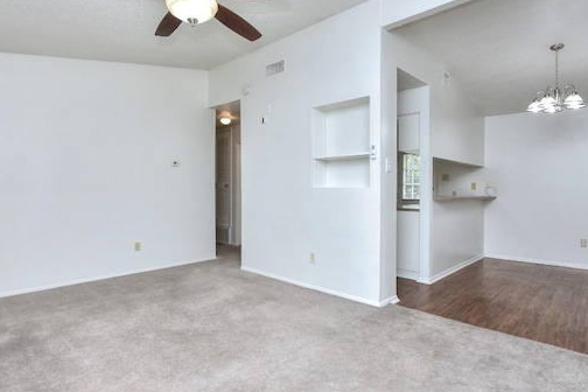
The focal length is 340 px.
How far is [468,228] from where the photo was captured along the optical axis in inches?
205

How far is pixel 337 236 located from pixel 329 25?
7.17 feet

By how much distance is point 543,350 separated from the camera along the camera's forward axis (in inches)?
92.1

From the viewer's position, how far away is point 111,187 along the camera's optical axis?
4435 mm

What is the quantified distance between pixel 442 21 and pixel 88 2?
3.25 metres

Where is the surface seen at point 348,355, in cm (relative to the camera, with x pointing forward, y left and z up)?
(229, -37, -107)

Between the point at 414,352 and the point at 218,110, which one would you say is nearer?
the point at 414,352

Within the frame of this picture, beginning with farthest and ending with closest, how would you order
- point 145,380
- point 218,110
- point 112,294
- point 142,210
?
1. point 218,110
2. point 142,210
3. point 112,294
4. point 145,380

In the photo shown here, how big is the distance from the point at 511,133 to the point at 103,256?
6.33 metres

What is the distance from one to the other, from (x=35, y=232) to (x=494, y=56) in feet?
18.5

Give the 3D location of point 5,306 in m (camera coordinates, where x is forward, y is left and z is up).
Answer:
(3.41, 2.79, -1.07)

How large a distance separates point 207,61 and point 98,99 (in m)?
1.44

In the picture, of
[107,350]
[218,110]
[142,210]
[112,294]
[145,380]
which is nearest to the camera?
[145,380]

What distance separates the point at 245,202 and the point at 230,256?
1373 mm

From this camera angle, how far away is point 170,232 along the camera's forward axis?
492 cm

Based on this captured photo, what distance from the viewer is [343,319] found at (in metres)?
2.92

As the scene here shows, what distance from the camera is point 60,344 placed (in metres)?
2.52

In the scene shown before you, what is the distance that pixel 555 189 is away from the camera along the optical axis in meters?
5.14

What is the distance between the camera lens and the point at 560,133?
16.8ft

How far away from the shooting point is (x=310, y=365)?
2.16 m

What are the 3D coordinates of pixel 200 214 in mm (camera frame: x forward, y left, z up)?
(5199, 1399, -273)

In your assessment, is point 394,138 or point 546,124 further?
point 546,124

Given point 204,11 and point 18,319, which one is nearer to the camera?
point 204,11
